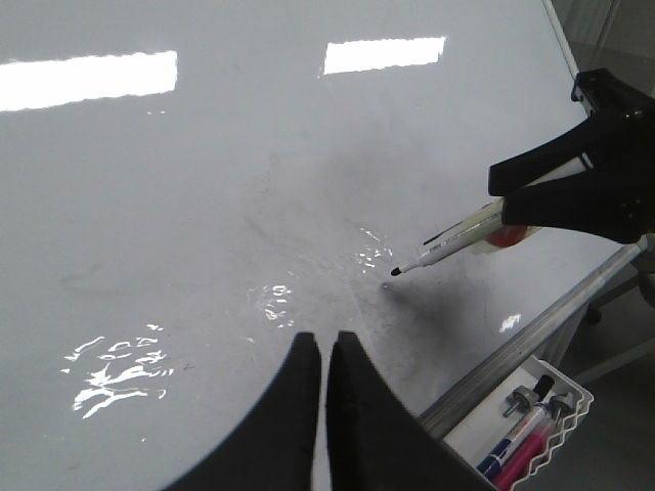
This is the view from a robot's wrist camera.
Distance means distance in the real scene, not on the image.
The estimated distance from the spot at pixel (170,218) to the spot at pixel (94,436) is 11 cm.
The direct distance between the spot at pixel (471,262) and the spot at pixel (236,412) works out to 23 cm.
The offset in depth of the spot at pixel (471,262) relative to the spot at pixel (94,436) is 19 cm.
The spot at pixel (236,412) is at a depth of 26 cm.
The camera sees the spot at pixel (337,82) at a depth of 36 cm.
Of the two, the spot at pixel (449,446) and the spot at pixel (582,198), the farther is the spot at pixel (449,446).
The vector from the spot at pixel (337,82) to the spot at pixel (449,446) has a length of 38 cm.
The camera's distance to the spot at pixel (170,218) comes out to 26 cm.
